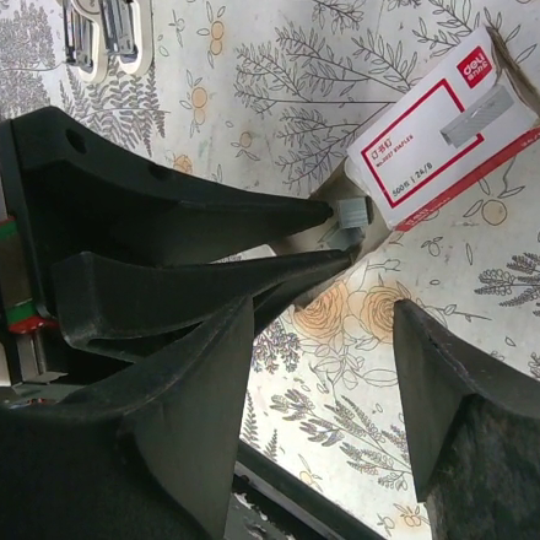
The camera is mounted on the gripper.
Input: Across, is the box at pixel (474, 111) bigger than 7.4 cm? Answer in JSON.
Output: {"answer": false}
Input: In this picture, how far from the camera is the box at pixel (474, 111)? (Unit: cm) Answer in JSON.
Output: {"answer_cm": 15.9}
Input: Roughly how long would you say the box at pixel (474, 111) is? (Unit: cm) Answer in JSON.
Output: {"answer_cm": 7.1}
